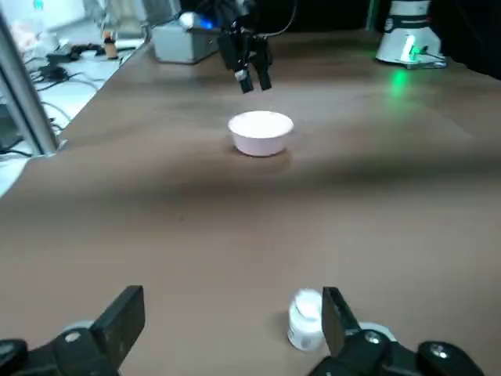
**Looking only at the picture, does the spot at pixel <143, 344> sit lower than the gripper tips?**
Yes

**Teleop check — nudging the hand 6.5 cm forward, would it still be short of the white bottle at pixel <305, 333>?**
Yes

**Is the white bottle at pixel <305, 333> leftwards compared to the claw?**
No

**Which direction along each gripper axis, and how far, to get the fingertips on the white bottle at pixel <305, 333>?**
Right 5.3 cm, down 8.4 cm, forward 9.7 cm

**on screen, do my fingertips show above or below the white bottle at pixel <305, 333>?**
Above

